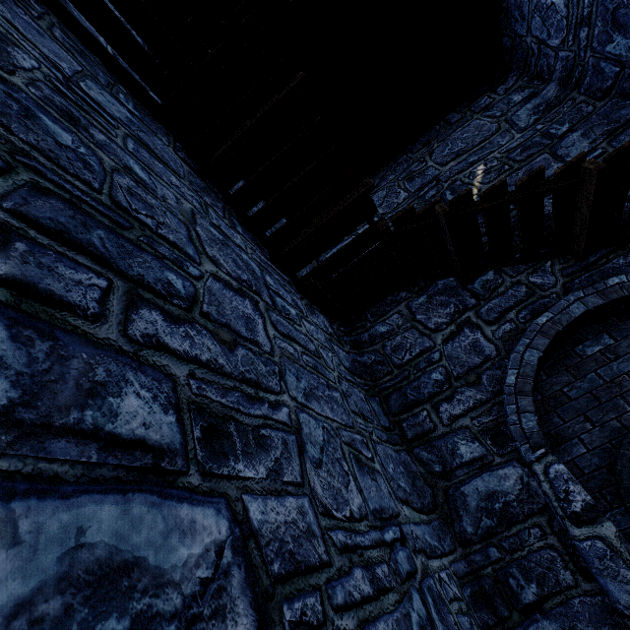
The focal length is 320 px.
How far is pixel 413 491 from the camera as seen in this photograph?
3.84m

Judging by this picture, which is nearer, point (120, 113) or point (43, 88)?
point (43, 88)

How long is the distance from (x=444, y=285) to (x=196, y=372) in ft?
15.4

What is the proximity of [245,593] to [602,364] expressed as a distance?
16.8 ft

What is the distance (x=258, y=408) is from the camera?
2.08 metres

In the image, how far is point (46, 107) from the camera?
208 centimetres

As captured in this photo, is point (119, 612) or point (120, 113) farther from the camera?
point (120, 113)

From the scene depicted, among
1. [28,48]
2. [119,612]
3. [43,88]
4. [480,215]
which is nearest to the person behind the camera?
[119,612]

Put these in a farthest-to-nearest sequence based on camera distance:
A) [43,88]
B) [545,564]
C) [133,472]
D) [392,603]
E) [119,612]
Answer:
[545,564]
[43,88]
[392,603]
[133,472]
[119,612]

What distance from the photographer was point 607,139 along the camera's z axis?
504 cm

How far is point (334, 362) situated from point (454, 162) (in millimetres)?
5118

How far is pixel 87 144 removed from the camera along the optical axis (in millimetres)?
2240

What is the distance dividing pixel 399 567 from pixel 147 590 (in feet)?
6.99

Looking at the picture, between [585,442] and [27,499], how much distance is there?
534 cm

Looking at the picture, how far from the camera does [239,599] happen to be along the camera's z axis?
47.2 inches

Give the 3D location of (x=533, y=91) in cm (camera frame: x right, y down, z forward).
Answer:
(432, -444, 624)

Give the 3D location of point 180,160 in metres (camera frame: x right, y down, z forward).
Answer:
(-1.64, -1.88, 3.85)

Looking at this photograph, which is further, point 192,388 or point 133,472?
point 192,388

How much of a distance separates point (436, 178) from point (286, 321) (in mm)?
5029

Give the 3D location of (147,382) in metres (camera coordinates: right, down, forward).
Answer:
(-0.77, 0.31, 1.44)

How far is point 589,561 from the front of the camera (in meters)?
3.08

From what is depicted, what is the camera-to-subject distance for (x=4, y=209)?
135 centimetres

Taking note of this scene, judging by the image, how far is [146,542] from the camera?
3.43ft
